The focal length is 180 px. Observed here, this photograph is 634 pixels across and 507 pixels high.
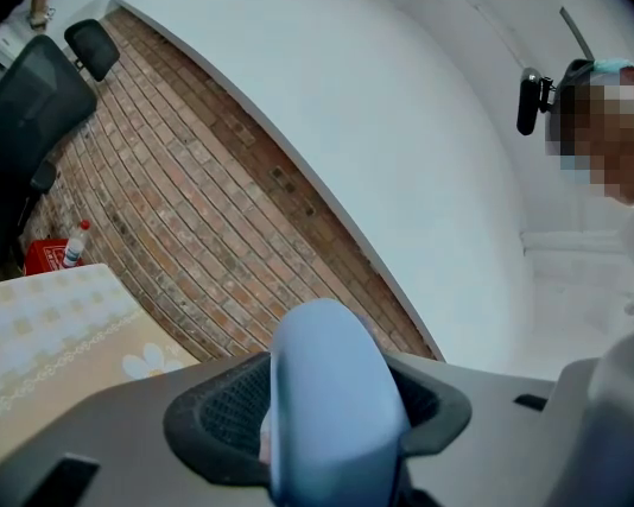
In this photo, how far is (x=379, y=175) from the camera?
61.8cm

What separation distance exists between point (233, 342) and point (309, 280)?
409 millimetres

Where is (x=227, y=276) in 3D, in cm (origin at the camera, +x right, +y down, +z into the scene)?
(-34.2, 8.3, 64.1)

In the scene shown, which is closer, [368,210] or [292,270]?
[368,210]

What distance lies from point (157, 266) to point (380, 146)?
0.96 metres

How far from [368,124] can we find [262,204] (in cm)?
51.5

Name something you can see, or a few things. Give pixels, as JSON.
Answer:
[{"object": "plate", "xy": [327, 428]}]

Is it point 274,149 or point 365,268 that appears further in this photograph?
point 365,268

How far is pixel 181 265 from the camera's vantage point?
588mm

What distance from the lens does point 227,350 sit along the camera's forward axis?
0.64 m

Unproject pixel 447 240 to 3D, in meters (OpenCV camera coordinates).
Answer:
(0.577, -0.065, 0.694)

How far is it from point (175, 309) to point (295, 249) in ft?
1.77

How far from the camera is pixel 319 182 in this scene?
608 mm

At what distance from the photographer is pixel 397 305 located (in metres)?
0.88

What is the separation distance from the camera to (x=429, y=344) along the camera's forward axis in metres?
0.89

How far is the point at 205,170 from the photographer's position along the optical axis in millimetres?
611

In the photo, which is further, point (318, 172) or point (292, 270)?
point (292, 270)

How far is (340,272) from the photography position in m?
0.78
